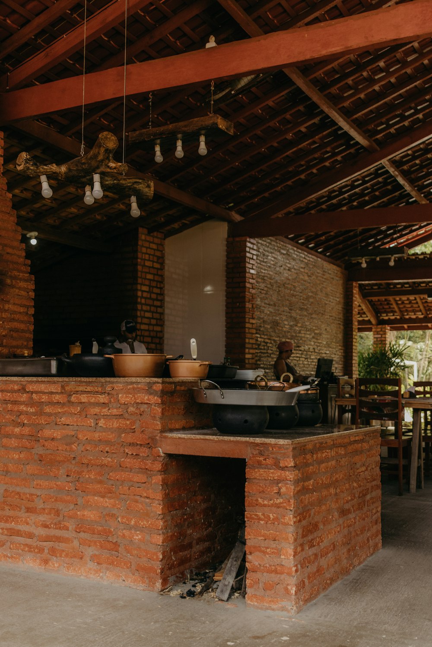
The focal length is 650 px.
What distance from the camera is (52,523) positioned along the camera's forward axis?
3.66m

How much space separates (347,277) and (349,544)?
35.2 feet

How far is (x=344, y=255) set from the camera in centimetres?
1346

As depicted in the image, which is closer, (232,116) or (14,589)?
(14,589)

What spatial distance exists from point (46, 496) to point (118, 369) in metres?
0.83

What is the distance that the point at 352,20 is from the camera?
4301mm

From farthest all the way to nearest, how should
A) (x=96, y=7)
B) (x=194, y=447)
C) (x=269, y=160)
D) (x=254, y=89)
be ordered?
(x=269, y=160), (x=254, y=89), (x=96, y=7), (x=194, y=447)

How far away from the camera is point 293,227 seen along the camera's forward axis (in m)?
9.08

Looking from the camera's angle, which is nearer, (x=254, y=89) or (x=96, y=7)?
(x=96, y=7)

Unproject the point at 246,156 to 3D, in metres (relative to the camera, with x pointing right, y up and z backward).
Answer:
(0.38, 2.05, -8.05)

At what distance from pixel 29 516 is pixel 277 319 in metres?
7.20

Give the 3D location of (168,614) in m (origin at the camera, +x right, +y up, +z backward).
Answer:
(-0.22, -1.35, -3.03)

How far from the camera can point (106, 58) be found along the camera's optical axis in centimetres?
573

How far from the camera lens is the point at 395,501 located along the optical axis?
5969 millimetres

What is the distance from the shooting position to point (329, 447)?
139 inches

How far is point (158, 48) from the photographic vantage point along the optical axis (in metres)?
5.91

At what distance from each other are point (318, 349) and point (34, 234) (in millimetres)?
6390

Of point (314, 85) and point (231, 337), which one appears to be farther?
point (231, 337)

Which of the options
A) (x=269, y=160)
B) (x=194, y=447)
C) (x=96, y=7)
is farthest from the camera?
(x=269, y=160)

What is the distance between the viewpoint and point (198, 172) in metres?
8.20

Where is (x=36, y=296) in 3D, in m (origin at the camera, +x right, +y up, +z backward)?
(-2.57, 0.39, -9.41)

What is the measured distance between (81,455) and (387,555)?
2037 mm

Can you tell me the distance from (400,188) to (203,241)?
383 cm
